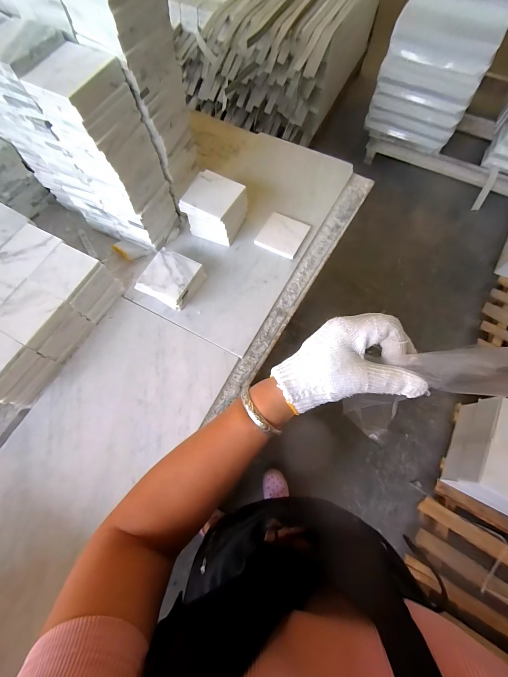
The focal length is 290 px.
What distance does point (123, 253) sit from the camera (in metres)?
0.660

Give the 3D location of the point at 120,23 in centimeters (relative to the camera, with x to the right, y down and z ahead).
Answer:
(-16.9, -40.1, 37.0)

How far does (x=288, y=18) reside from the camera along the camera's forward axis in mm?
1178

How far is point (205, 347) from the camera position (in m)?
0.589

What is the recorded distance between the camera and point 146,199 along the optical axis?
1.840 ft

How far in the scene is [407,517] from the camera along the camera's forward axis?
117.6 cm

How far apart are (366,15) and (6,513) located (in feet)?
7.476

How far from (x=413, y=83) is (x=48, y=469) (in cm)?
200.2

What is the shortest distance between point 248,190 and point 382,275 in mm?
1109

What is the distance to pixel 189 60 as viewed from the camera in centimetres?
139.4

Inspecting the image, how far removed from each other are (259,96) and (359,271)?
997 mm

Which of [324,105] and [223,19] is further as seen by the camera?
[324,105]

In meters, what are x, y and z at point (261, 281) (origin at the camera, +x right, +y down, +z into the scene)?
(0.017, -0.125, 0.642)

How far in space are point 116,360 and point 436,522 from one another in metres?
1.240

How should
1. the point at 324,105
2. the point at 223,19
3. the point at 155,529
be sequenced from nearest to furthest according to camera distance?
the point at 155,529 → the point at 223,19 → the point at 324,105

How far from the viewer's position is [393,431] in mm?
1315

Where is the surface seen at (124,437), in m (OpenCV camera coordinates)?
(-0.235, 0.180, 0.527)

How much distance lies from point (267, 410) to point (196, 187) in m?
0.507

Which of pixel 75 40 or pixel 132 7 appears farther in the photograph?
pixel 75 40

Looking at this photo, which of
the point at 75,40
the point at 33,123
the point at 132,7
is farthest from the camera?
the point at 33,123

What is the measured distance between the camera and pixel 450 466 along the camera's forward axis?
112.6 centimetres

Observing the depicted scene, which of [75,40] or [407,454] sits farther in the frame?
[407,454]

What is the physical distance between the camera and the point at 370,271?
160.1 cm
